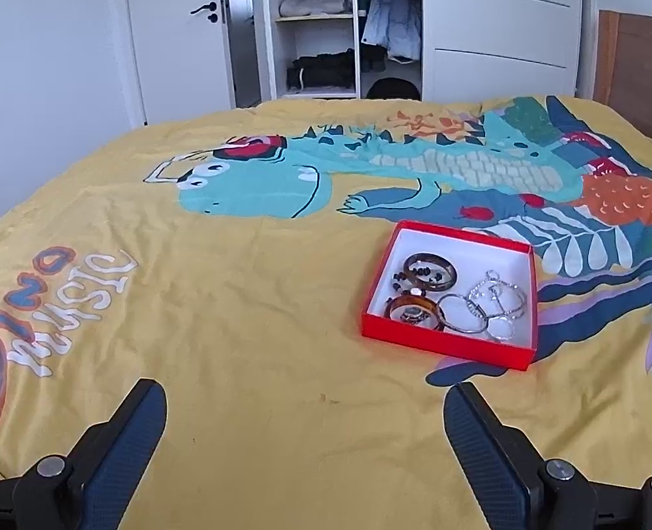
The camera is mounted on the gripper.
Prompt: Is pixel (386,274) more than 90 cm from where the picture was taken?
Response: nope

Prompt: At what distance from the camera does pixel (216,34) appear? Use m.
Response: 1.756 m

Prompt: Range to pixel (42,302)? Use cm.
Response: 50.3 cm

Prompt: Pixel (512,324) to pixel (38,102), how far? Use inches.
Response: 86.6 in

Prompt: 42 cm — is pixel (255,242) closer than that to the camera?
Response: nope

